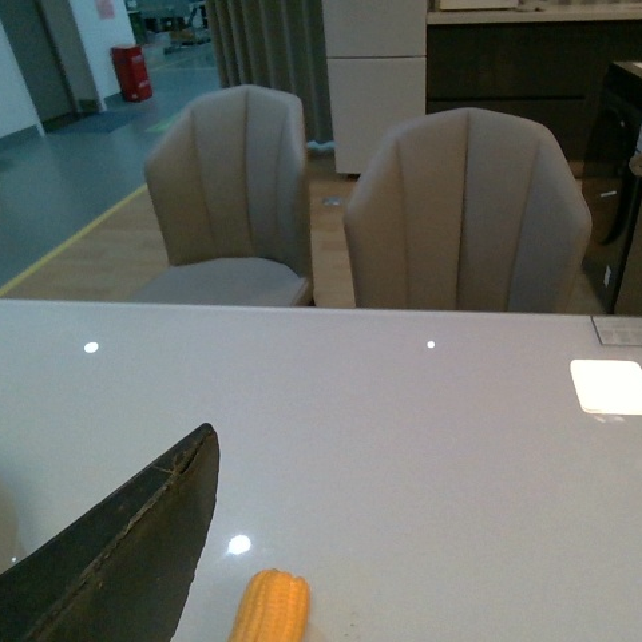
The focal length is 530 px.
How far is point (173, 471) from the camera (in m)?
0.083
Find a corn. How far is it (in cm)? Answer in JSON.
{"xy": [270, 609], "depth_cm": 37.1}
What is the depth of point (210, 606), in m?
0.420
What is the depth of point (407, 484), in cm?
54.2
